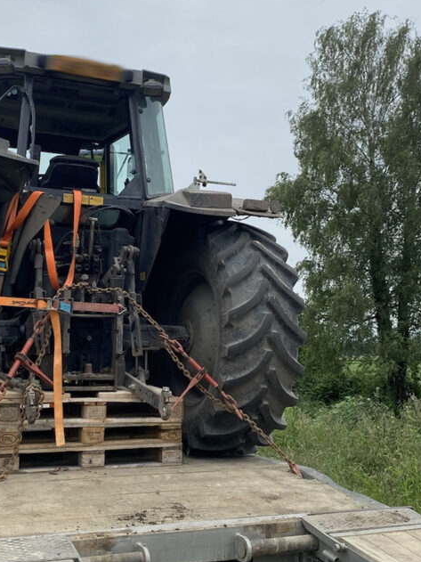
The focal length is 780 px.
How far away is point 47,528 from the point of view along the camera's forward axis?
9.38ft

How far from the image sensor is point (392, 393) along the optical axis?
20.4 meters

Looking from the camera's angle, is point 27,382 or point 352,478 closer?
point 27,382

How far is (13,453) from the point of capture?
3792 millimetres

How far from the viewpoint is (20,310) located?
4.69 meters

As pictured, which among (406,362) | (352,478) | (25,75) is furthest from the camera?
(406,362)

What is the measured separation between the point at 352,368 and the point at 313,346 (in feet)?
9.98

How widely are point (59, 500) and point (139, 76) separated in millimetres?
3064

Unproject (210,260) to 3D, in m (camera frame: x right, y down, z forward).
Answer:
(0.00, -0.12, 4.66)

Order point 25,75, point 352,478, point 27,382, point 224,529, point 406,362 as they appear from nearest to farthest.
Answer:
point 224,529
point 27,382
point 25,75
point 352,478
point 406,362

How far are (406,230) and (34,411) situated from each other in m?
17.7

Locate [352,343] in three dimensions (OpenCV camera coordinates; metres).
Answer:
(3.55, 1.56, 19.82)

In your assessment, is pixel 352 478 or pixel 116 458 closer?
pixel 116 458

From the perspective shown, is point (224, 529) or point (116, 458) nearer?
point (224, 529)

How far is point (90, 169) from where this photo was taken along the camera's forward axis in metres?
5.52

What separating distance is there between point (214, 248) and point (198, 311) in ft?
1.58

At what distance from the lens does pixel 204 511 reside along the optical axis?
3.22 metres

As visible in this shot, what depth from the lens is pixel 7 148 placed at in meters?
4.11

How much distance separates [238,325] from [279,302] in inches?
11.4

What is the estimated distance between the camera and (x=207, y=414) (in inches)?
178

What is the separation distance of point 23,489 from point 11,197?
1775mm

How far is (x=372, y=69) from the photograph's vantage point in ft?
69.5

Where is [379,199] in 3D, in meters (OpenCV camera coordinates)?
(4.36, -2.10, 20.32)
